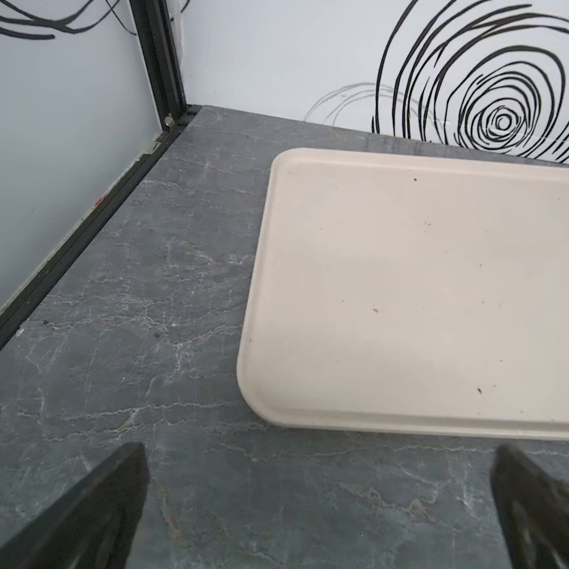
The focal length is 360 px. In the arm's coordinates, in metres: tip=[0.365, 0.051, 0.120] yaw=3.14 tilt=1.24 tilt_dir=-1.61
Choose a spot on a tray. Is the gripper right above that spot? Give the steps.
Tray: at (472, 297)
Spot straight below the gripper: (296, 541)
Gap right in the picture ≈ 0.136 m
Gap up in the picture ≈ 0.145 m
Picture right, in the arm's axes = (cos(yaw), sin(yaw)) = (cos(3.14), sin(3.14)) = (-1.000, 0.002)
Picture up, in the arm's axes = (-sin(yaw), cos(yaw)) = (-0.002, -1.000)
Move = gap right × picture right + gap up × picture up = 0.136 × (-1.000, 0.002) + 0.145 × (-0.002, -1.000) = (-0.136, -0.145) m
Goal = tip + move = (0.365, 0.051) + (-0.136, -0.145) = (0.229, -0.094) m
Distance to move = √((-0.136)² + (-0.145)²) = 0.199 m
Lined up (within 0.02 m)? 0.199 ≥ 0.02, so no
